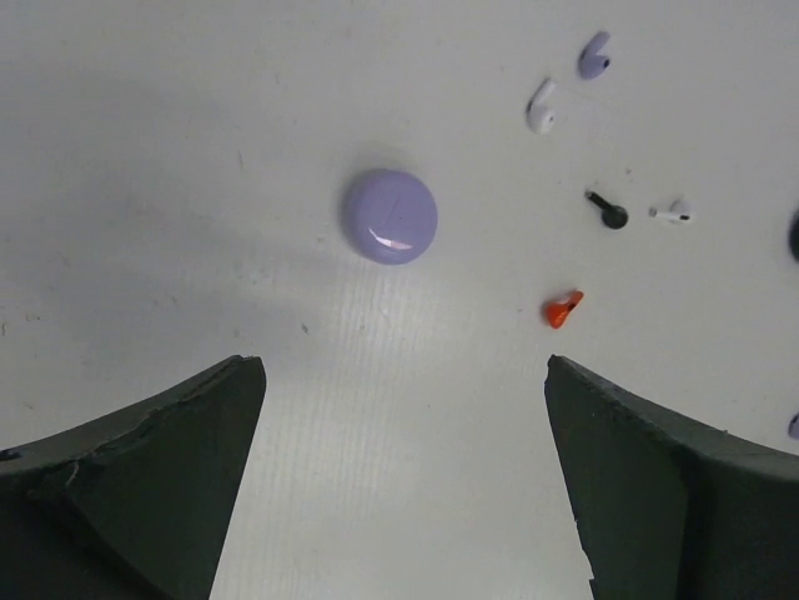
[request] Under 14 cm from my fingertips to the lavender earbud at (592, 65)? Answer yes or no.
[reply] no
